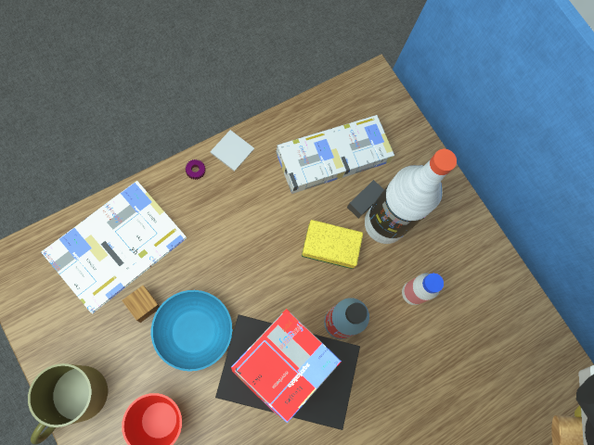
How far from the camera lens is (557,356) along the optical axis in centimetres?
97.2

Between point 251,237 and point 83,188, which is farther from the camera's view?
point 83,188

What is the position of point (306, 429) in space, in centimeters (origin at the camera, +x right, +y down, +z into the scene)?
(1.5, 33.1, 89.7)

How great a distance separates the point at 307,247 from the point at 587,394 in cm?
58.9

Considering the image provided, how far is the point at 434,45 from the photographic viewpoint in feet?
3.496

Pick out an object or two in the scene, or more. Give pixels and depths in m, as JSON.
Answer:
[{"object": "block", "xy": [141, 304], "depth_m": 0.884}, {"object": "gear", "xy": [195, 164], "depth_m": 0.986}, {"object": "tile", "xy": [232, 150], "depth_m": 1.007}, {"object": "bottle", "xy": [422, 288], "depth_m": 0.888}]

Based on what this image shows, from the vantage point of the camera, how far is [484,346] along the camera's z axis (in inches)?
37.94

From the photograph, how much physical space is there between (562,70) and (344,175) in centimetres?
38.4

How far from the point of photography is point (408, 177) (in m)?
0.795

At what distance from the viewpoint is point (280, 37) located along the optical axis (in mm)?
1955

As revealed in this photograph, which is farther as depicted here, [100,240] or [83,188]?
[83,188]

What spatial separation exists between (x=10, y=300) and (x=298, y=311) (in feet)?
1.525

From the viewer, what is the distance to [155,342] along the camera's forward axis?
2.874 ft

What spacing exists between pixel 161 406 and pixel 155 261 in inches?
9.14

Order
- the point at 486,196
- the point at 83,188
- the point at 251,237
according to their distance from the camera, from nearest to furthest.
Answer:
the point at 251,237
the point at 486,196
the point at 83,188

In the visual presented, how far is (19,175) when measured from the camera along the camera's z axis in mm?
1726

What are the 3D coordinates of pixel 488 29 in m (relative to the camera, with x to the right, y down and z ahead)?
(0.312, -0.315, 0.915)

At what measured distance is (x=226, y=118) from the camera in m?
1.850
